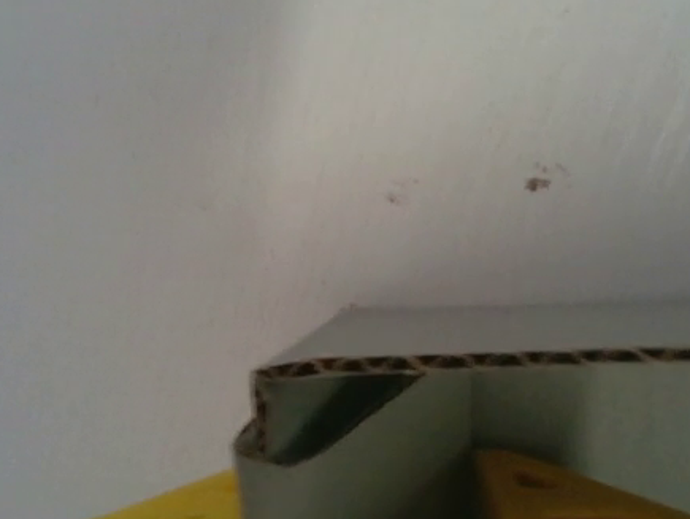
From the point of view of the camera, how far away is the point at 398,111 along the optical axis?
87 mm

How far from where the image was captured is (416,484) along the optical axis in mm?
73

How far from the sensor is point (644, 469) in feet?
0.267

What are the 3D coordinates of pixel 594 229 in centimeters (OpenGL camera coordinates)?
(3.4, 0.4, -8.3)

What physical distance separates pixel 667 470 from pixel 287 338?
0.188ft

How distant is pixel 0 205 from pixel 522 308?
0.289 ft

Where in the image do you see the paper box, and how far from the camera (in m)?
[368,508], 0.065 m

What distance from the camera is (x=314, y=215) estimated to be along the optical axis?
0.093 metres

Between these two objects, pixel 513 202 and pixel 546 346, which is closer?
pixel 546 346

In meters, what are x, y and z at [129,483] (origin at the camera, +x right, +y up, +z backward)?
(-0.038, -0.040, -0.113)

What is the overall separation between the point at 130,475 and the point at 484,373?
2.65 inches

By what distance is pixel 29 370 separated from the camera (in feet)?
0.374

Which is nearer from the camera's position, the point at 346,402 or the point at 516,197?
the point at 346,402

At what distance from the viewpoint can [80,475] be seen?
0.116 m

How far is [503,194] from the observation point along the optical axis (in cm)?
8.5

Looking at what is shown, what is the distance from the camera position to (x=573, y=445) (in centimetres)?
8.4

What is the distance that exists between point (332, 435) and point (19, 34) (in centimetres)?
8.4
